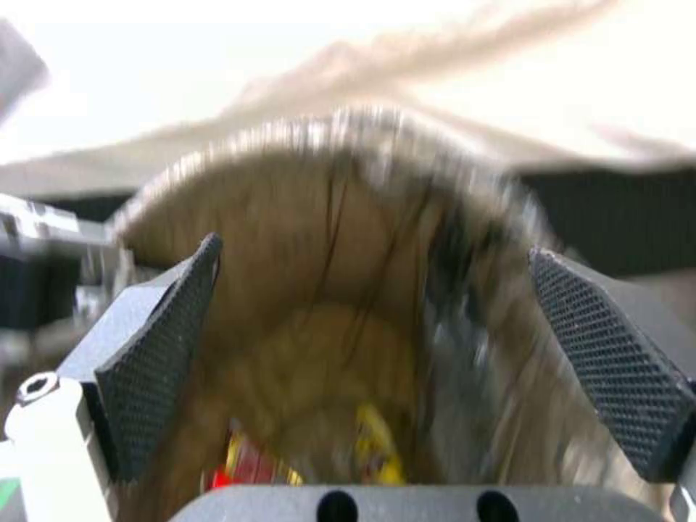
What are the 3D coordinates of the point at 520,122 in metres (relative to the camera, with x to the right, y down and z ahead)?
(0.190, -0.114, 0.384)

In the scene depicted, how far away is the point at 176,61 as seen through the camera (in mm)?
298

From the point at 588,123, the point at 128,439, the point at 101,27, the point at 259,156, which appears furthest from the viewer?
the point at 588,123

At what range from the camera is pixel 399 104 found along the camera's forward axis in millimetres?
357

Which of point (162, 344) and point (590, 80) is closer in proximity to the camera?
point (162, 344)

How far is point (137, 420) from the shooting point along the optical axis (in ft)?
0.25

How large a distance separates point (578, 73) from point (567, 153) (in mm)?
65

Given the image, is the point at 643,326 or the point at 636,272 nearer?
the point at 643,326

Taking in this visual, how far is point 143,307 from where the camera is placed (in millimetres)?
84

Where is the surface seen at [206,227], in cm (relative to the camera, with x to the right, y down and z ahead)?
(-7.7, -1.4, 19.1)

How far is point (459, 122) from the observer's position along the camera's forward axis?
0.37m

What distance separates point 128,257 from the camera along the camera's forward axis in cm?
17.5

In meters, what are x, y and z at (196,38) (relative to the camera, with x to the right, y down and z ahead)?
(-0.128, -0.142, 0.297)

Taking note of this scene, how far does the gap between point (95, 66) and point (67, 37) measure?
25 millimetres

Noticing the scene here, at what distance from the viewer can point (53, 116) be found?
0.30 meters

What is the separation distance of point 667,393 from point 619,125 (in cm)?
43.0

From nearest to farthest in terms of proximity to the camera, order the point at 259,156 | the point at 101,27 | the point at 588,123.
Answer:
the point at 259,156, the point at 101,27, the point at 588,123

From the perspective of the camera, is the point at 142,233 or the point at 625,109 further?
the point at 625,109

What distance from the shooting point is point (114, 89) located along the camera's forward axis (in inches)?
11.65

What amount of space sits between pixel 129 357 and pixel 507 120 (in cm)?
40.1

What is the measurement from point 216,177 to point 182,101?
0.17 metres

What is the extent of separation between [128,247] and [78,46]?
199 mm

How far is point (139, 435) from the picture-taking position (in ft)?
0.25
